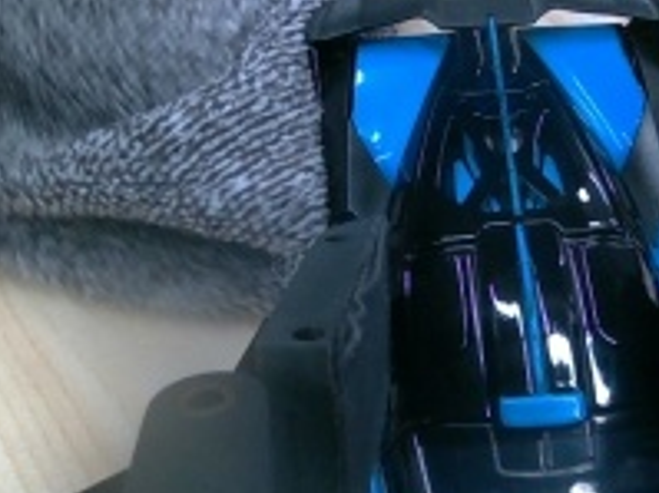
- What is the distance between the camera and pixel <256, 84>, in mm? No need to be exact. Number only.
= 125
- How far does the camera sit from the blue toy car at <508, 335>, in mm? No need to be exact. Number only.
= 85
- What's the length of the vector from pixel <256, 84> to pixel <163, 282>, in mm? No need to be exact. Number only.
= 45
